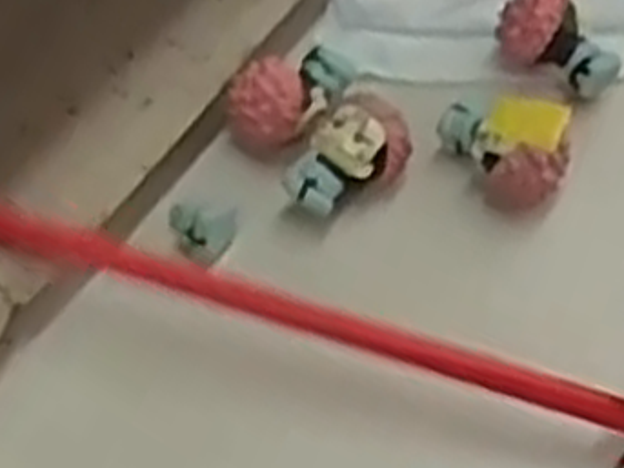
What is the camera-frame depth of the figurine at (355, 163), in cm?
30.4
